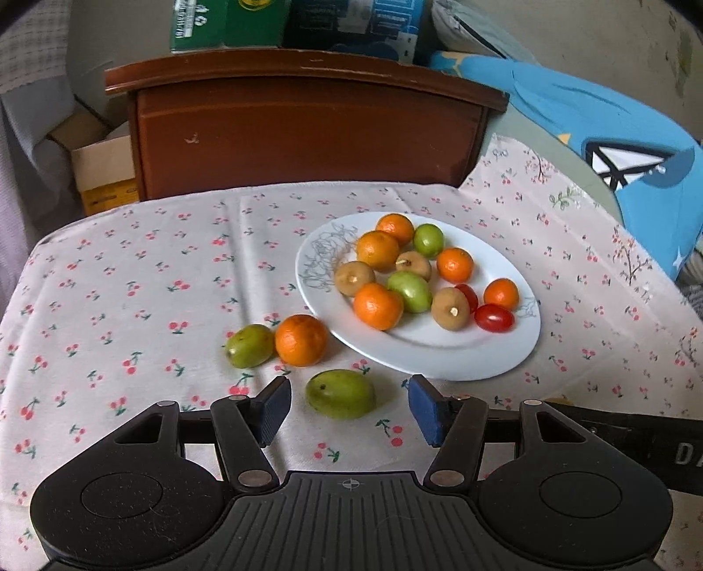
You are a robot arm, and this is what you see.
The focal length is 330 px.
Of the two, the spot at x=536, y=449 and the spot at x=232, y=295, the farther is the spot at x=232, y=295.
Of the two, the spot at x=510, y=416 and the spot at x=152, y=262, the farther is the spot at x=152, y=262.
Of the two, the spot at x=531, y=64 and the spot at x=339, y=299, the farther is the spot at x=531, y=64.
